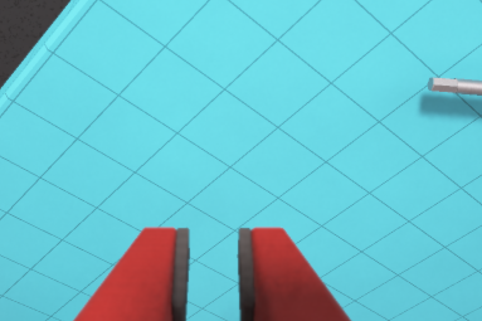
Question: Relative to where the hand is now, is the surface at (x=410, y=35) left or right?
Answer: right

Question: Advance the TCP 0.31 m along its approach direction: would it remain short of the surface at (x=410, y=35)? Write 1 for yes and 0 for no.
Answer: 0

